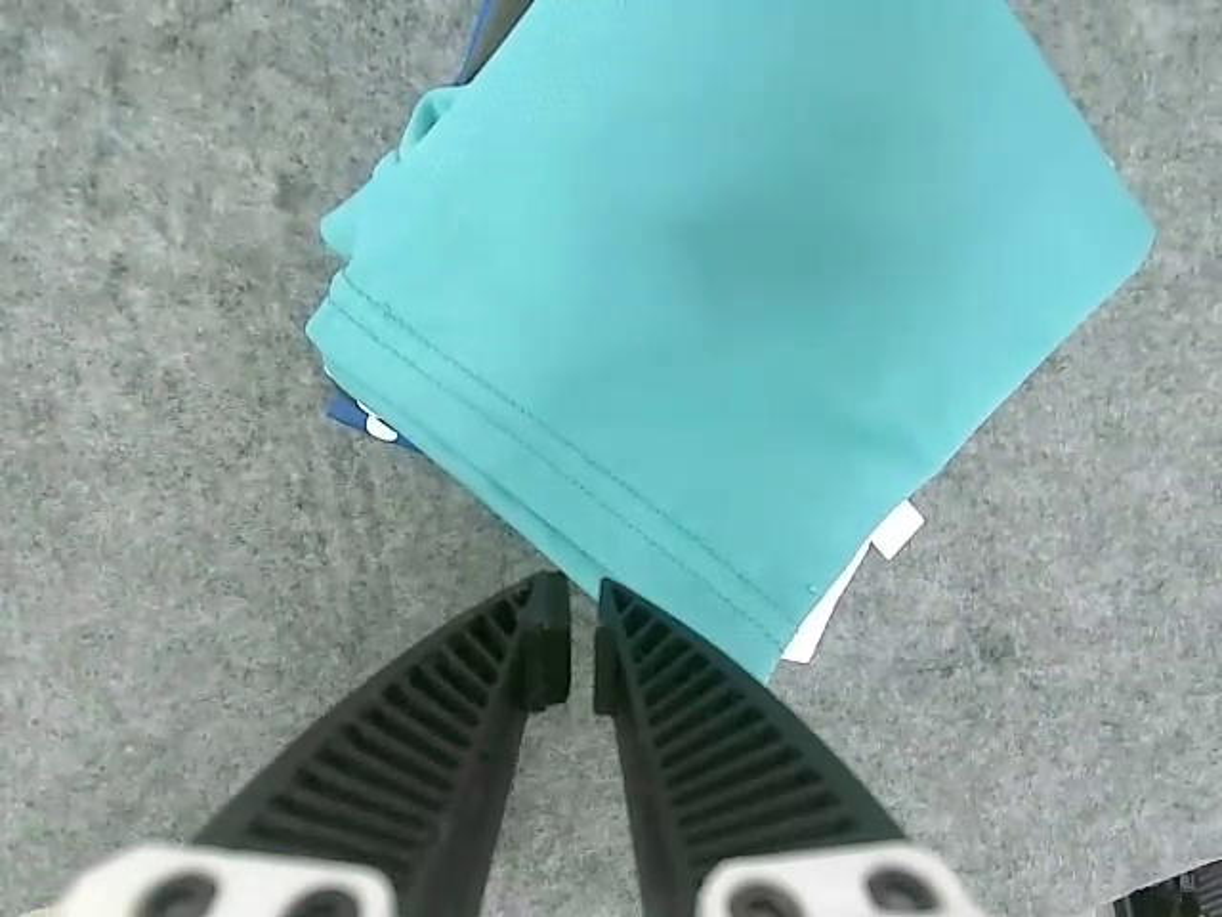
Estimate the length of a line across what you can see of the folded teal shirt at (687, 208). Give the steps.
Real span ≈ 14.1 cm
Edge pixels: (498, 48), (964, 443)
Apparent span = √((964 - 498)² + (443 - 48)²) = 611 px
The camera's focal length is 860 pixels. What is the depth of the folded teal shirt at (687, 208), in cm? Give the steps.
Depth = focal length × real span / apparent span = 860 × 14.1 / 611 = 19.8 cm
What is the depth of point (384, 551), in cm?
26.9
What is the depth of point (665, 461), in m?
0.202
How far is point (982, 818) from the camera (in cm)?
30.9
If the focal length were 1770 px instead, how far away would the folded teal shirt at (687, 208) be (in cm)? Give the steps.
Depth = focal length × real span / apparent span = 1770 × 14.1 / 611 = 40.8 cm
